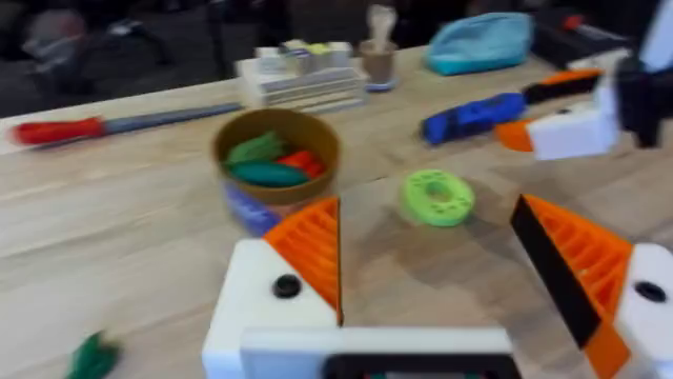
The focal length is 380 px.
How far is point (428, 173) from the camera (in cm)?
51.7
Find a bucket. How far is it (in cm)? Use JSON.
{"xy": [260, 204], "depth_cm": 38.8}
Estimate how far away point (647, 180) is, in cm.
57.3
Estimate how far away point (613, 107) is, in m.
0.323
